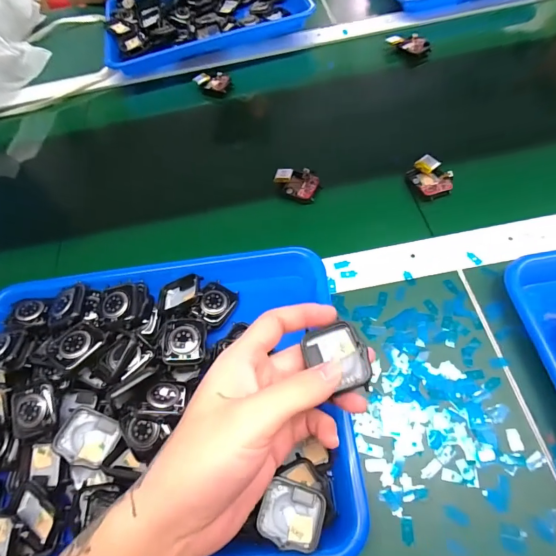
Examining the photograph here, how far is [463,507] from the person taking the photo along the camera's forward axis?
0.882 feet

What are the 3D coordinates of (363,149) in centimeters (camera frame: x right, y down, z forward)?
(25.9, -39.1, 113.1)

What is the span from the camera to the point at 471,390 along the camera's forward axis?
307mm

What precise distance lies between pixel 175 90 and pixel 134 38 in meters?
0.091

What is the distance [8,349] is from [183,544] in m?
0.250

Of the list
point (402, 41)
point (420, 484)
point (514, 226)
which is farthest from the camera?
point (402, 41)

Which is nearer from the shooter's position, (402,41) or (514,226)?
(514,226)

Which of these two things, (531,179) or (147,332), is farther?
(531,179)

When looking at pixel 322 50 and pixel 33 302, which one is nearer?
pixel 33 302

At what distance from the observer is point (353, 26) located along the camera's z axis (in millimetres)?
587

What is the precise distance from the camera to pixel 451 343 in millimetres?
327

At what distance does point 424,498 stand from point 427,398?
0.074 metres

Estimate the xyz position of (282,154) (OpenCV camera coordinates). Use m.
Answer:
(0.013, -0.367, 1.104)

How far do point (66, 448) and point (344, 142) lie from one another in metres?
1.065

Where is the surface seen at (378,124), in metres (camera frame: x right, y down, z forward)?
(0.296, -0.453, 1.094)

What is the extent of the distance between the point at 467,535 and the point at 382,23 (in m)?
0.670

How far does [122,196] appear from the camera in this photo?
2.239m

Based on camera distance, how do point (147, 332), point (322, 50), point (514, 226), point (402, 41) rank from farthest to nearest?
point (322, 50)
point (402, 41)
point (514, 226)
point (147, 332)

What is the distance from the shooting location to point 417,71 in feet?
3.328

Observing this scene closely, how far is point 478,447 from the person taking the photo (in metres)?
0.287

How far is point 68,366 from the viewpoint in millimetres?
298

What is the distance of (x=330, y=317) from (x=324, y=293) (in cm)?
9.1

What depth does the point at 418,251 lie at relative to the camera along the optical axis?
37.5 centimetres
